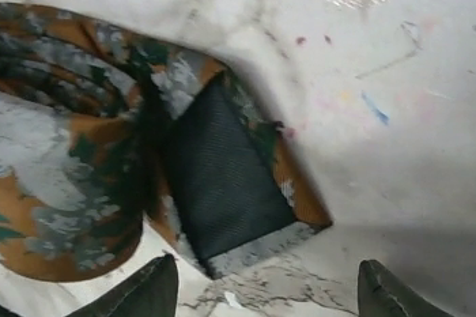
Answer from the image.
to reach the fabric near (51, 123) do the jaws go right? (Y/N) N
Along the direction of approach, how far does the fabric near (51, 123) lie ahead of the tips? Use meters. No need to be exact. 0.03 m
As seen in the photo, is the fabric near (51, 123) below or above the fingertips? above
